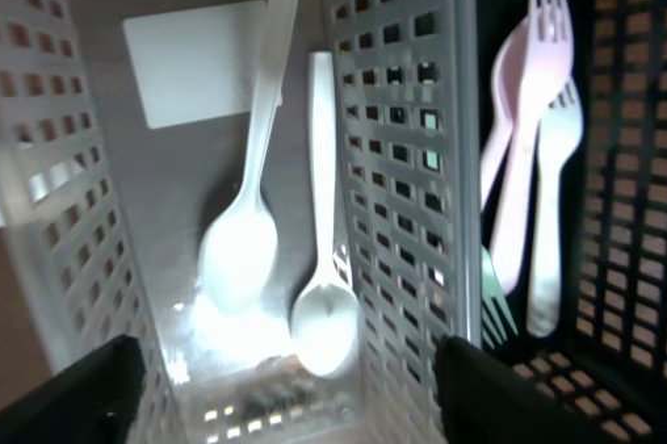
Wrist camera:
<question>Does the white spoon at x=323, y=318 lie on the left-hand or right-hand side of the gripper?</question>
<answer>Right</answer>
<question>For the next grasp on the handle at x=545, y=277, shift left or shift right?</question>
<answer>Right</answer>
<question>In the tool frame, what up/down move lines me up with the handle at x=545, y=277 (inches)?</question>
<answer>Down: 2.7 inches</answer>
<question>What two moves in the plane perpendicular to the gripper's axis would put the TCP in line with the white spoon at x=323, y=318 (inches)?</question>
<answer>Right: 0.8 inches; down: 3.1 inches</answer>
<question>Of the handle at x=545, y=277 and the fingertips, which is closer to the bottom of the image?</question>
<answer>The fingertips</answer>
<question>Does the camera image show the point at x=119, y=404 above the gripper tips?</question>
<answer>No</answer>
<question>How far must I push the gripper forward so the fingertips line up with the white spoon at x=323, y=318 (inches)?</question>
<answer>4.1 inches</answer>
